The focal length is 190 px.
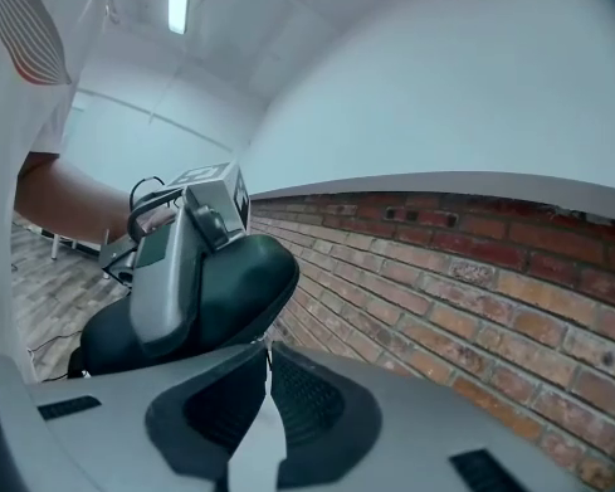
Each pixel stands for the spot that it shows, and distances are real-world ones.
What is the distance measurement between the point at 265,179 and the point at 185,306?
4.505ft

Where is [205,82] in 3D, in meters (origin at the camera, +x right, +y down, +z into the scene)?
(-1.366, -2.427, 2.013)

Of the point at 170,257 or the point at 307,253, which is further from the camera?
the point at 307,253

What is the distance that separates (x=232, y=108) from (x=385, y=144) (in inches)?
110.59

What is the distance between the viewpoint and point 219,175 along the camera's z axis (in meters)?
0.140

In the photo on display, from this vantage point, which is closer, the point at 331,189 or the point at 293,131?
the point at 331,189

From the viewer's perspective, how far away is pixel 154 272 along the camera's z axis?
7.0cm

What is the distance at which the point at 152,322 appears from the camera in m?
0.054

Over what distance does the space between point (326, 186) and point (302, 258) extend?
34.3cm

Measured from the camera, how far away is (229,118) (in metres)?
2.330

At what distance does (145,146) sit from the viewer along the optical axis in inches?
70.25

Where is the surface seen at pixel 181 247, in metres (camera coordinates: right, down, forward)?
(-0.064, 0.000, 0.084)

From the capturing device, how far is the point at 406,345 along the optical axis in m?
0.434

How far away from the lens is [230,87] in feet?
7.302

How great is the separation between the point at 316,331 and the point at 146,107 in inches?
127.72

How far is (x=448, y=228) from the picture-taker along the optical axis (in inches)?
18.12

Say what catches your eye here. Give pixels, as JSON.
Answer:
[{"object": "case", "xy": [234, 288]}, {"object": "brick wall", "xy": [474, 288]}]

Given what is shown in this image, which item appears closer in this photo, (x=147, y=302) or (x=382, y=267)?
(x=147, y=302)
